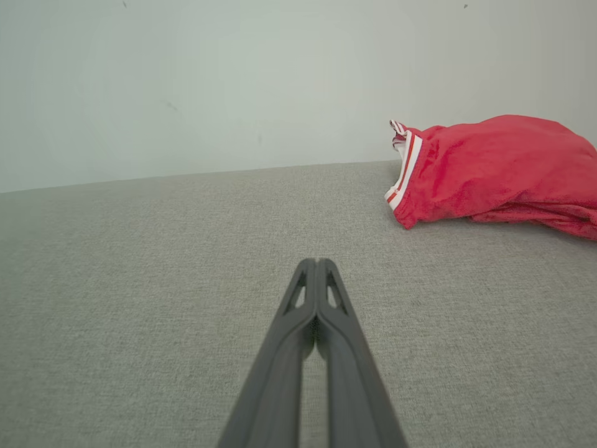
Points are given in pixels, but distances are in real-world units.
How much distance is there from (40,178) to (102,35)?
366 millimetres

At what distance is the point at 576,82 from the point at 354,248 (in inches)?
23.47

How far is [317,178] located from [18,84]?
2.039 feet

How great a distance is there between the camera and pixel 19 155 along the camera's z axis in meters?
0.662

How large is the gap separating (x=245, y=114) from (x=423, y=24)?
338mm

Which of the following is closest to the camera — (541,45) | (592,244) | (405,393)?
(405,393)

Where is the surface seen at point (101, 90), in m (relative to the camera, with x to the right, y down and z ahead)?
(-0.359, -0.244, 0.572)

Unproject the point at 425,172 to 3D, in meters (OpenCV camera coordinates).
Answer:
(0.112, -0.046, 0.263)

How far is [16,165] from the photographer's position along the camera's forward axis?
67.9 cm

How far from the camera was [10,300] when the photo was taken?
0.274 m

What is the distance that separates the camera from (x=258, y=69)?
0.533 meters

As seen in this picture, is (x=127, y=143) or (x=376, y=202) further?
(x=127, y=143)

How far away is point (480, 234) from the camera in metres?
0.251

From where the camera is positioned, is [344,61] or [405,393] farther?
[344,61]

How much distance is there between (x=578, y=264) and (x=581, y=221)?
0.039m

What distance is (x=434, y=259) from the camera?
233mm

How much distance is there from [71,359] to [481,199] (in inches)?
13.12

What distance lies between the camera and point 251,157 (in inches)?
24.72

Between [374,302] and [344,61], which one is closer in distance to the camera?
[374,302]

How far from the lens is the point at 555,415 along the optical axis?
0.144 metres

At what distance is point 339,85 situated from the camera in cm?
53.8

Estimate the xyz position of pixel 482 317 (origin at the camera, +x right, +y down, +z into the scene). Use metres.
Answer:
(0.120, 0.061, 0.192)

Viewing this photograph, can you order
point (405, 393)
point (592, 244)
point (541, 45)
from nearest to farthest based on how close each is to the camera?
point (405, 393)
point (592, 244)
point (541, 45)
